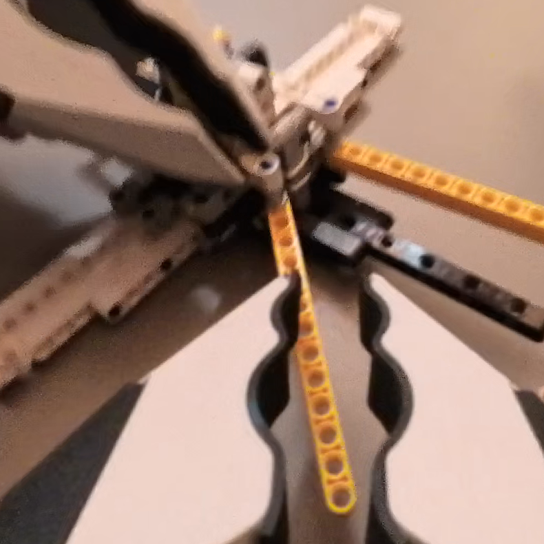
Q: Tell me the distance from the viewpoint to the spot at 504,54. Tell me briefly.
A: Roughly 26.8 centimetres.
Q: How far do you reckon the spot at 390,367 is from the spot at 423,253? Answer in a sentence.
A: I get 8.9 centimetres.
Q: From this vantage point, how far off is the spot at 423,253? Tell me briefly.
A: Roughly 17.9 centimetres.
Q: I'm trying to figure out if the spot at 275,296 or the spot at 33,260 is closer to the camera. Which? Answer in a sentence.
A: The spot at 275,296 is the nearer one.
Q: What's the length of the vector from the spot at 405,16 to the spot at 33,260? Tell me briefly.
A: About 21.0 centimetres.
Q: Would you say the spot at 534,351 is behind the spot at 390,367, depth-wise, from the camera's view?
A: Yep
